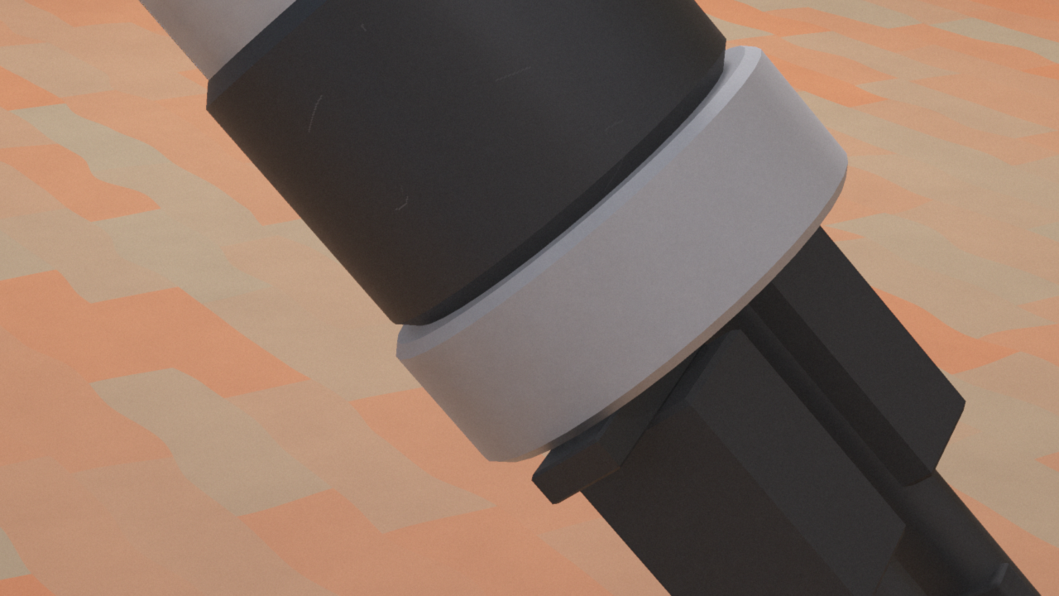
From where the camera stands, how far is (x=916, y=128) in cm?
135.2

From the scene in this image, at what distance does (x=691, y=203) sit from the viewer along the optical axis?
1.043 ft

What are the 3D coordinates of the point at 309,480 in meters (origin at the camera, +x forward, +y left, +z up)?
(0.859, 0.088, -0.073)

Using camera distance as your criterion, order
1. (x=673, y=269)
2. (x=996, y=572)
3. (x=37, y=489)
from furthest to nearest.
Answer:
(x=37, y=489) > (x=996, y=572) > (x=673, y=269)

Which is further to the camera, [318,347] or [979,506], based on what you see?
[318,347]

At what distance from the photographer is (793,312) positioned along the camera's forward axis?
35.6 cm

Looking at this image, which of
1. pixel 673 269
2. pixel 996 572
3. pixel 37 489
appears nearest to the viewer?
pixel 673 269

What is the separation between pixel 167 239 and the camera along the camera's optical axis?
1.12 m

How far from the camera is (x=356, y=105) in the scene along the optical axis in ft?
1.04

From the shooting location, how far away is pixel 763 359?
344mm

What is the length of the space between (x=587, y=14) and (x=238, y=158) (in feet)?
3.15

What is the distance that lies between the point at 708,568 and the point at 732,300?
4.8 cm

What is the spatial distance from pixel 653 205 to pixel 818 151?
1.36 inches

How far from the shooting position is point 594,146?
31.7 centimetres

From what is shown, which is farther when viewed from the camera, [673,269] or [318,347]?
[318,347]

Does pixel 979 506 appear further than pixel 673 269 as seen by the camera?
Yes

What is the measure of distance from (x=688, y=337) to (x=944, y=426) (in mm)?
72

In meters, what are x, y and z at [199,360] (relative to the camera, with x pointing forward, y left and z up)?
(0.973, 0.148, -0.028)

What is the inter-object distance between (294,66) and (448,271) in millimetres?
38

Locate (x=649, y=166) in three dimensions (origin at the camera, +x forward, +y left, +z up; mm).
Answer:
(318, -18, 19)

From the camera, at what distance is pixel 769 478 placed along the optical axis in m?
0.33

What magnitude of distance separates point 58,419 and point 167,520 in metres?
0.11

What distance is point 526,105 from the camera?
1.035ft
